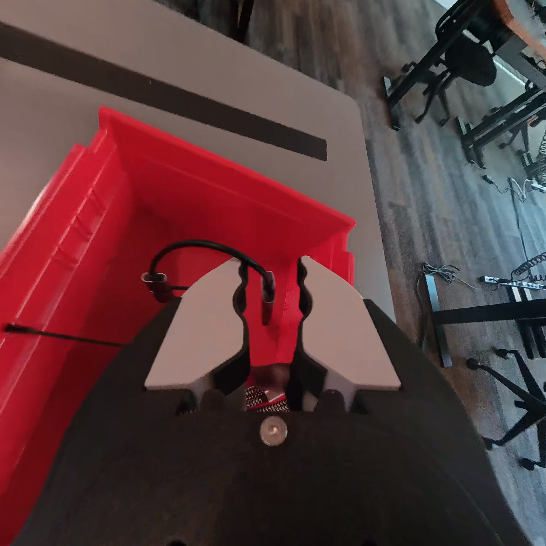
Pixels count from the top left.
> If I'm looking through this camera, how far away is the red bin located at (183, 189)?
20.5 centimetres.
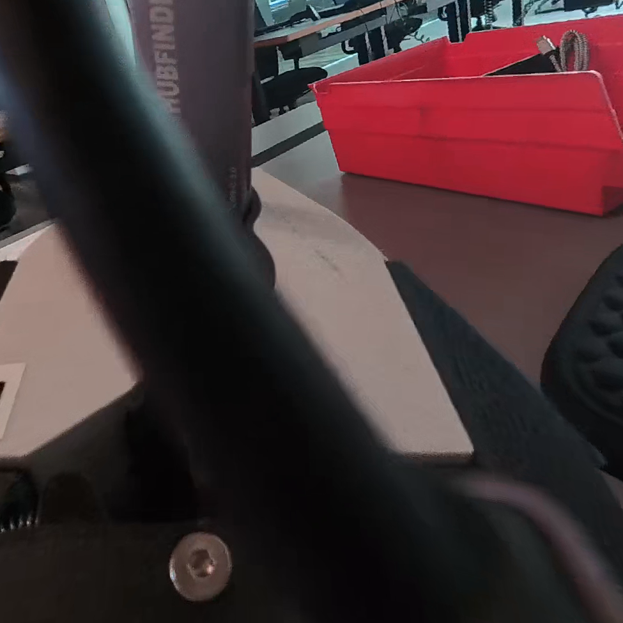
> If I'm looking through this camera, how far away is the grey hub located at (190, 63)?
8.4 centimetres.
